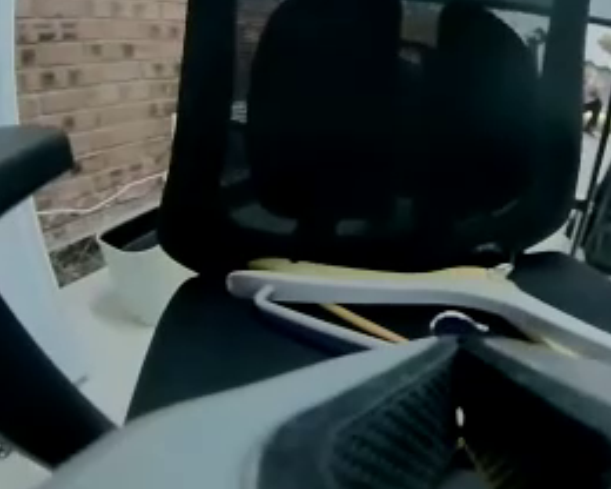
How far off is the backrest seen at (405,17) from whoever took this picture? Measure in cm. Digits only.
28.7
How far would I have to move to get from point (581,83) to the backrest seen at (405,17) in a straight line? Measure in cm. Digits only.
24.6
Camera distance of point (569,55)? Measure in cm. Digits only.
29.6
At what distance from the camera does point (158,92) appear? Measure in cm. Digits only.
106.1
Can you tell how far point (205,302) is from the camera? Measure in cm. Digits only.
33.9
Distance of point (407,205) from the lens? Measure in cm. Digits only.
37.2
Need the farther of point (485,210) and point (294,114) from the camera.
point (485,210)
